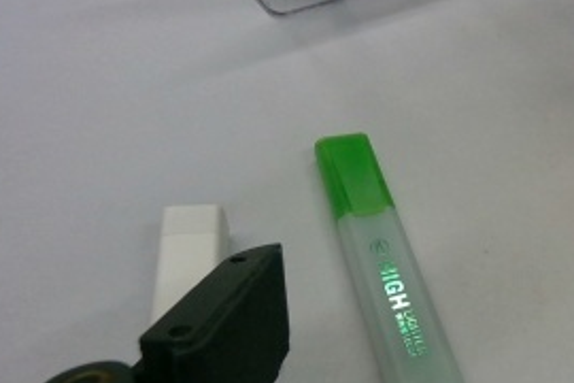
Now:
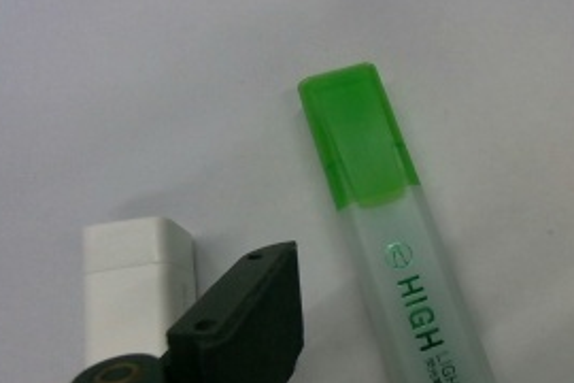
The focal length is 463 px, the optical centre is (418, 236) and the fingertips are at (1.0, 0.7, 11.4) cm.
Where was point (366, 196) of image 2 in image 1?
[358, 209]
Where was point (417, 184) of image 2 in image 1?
[393, 207]
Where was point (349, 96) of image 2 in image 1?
[349, 150]
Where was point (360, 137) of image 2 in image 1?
[356, 174]
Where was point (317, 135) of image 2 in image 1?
[325, 172]
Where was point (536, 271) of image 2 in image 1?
[478, 277]
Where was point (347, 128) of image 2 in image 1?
[347, 168]
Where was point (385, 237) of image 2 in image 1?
[371, 234]
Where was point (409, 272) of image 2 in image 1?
[388, 259]
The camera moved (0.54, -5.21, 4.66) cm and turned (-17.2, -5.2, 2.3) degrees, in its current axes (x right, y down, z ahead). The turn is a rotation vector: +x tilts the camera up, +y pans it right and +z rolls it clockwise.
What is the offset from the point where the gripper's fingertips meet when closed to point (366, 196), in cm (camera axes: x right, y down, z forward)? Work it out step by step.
Match in image 1: (358, 209)
Lens distortion: small
With the camera's turn undone = (358, 209) rotated by (17.2, 5.2, -2.3) degrees = (394, 65)
Shift in y = 65 - 196 = -131 px
Pixels from centre = 65 - 236 = -171 px
Depth = (focal length * move down - pixels from centre * move ahead) / shift = (463 * (-5.21) - (-171) * 4.66) / (-131) = (-2412.23 - (-796.86)) / (-131) = -1615.37 / (-131) = 12.3 cm
Right of the camera = (x - centre x) * depth / focal length = (366 - 418) * 12.3 / 463 = -1.4 cm
Down from the camera = (y - centre y) * depth / focal length = (196 - 236) * 12.3 / 463 = -1.1 cm
Offset = (right, down, depth) - fingertips = (-1.4, -1.1, 12.3) - (1.0, 0.7, 11.4) = (-2.4, -1.8, 0.9) cm
Is that point where the fingertips would close? maybe
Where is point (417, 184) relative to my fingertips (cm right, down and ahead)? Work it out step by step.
Match in image 1: (393, 207)
Lens distortion: small
With the camera's turn undone = (393, 207) rotated by (17.2, 5.2, -2.3) degrees = (431, 61)
Shift in y = 61 - 184 = -123 px
Pixels from centre = 61 - 236 = -175 px
Depth = (focal length * move down - pixels from centre * move ahead) / shift = (463 * (-5.21) - (-175) * 4.66) / (-123) = (-2412.23 - (-815.5)) / (-123) = -1596.73 / (-123) = 13.0 cm
Right of the camera = (x - centre x) * depth / focal length = (417 - 418) * 13.0 / 463 = 0.0 cm
Down from the camera = (y - centre y) * depth / focal length = (184 - 236) * 13.0 / 463 = -1.5 cm
Offset = (right, down, depth) - fingertips = (0.0, -1.5, 13.0) - (1.0, 0.7, 11.4) = (-1.0, -2.2, 1.6) cm
Is that point where the fingertips would close? no
